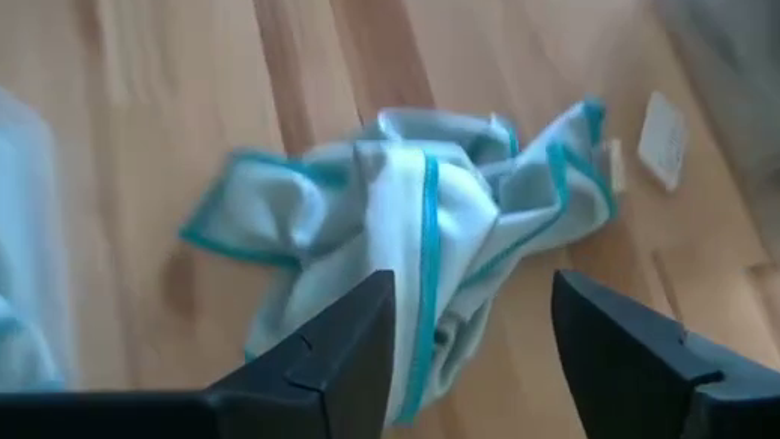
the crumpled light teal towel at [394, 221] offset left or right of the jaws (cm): 2.5 to the left
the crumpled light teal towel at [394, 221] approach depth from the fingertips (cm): 7.3
